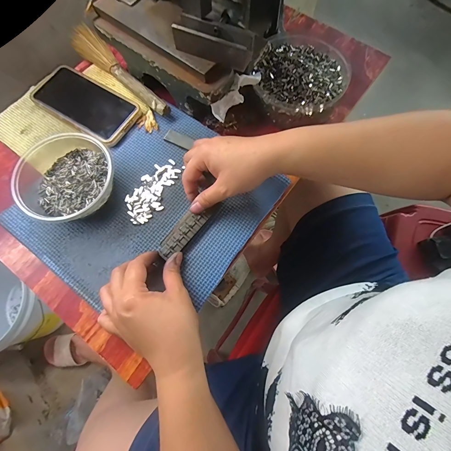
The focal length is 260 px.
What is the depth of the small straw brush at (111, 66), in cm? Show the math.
Edge pixels: (74, 27), (162, 115)
Actual size across the view ≈ 18.6 cm
Size in pixels = √((162 − 74)² + (115 − 27)²) = 124 px
Distance = focal length × actual size / size in pixels = 260 × 18.6 / 124 = 39.0 cm
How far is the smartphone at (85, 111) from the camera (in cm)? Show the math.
Edge pixels: (42, 80), (129, 129)
Actual size across the view ≈ 14.5 cm
Size in pixels = √((129 − 42)² + (129 − 80)²) = 100 px
Distance = focal length × actual size / size in pixels = 260 × 14.5 / 100 = 37.7 cm
